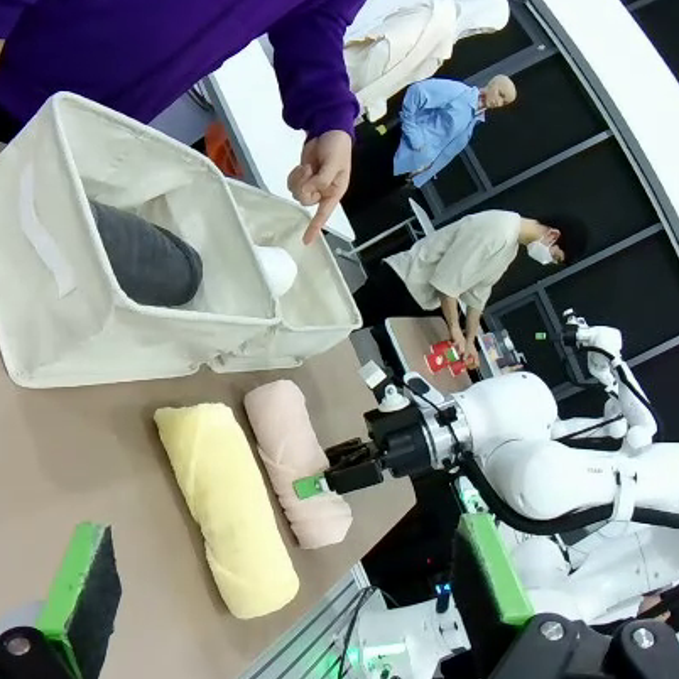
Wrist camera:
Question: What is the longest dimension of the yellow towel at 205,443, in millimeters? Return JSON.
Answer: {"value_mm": 210}

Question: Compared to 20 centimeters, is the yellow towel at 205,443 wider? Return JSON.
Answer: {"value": false}

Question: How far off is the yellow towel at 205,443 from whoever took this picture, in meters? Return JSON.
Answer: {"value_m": 0.582}

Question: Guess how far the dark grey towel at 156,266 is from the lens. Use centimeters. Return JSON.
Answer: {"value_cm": 60.5}

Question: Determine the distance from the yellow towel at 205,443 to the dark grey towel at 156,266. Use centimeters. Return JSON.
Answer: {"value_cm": 18.4}

